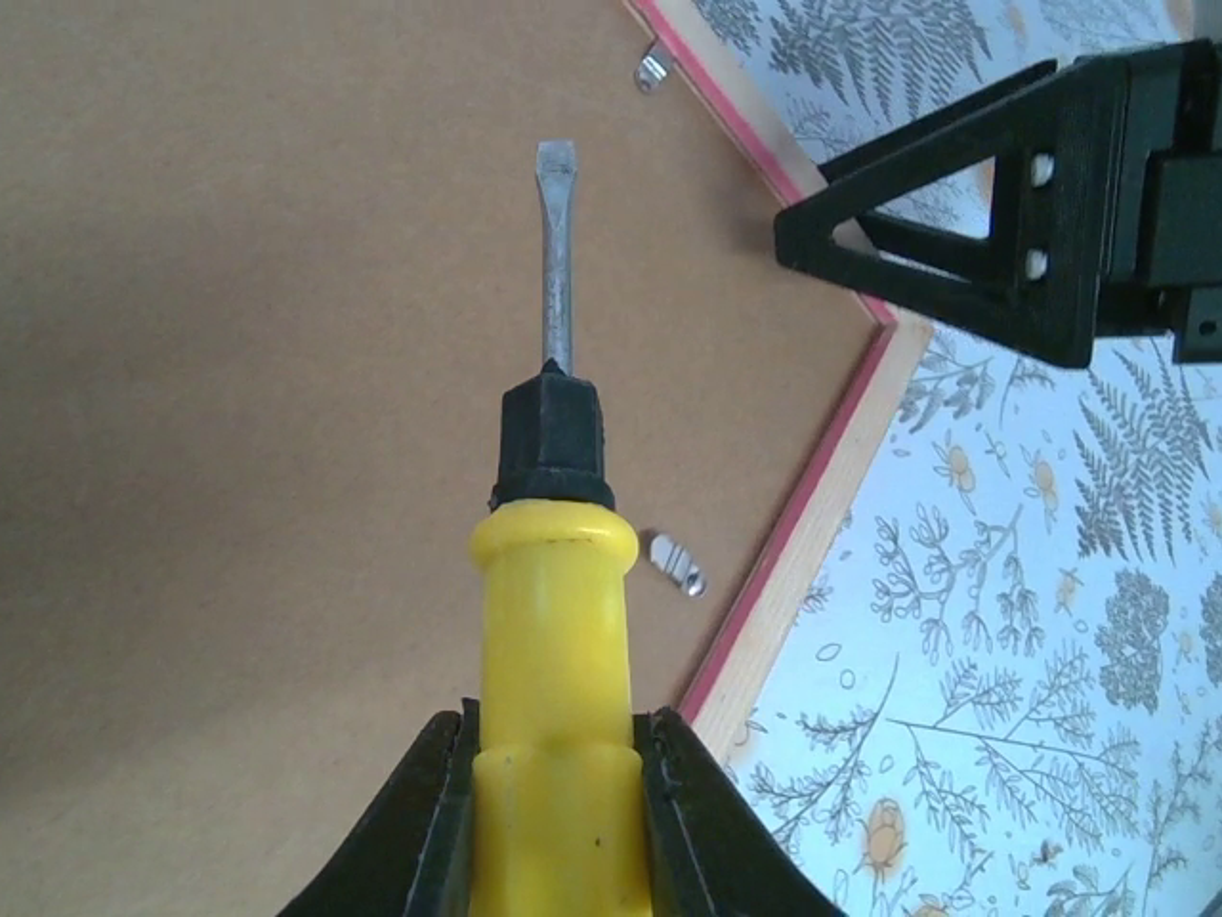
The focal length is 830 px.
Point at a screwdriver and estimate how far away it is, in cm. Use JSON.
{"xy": [562, 858], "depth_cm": 7.1}
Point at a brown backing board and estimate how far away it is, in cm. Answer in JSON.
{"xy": [134, 262], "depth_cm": 16.6}
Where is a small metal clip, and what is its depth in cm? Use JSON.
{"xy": [669, 554], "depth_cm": 21.9}
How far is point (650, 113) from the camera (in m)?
0.240
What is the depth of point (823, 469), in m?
0.249
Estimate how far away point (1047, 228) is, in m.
0.185
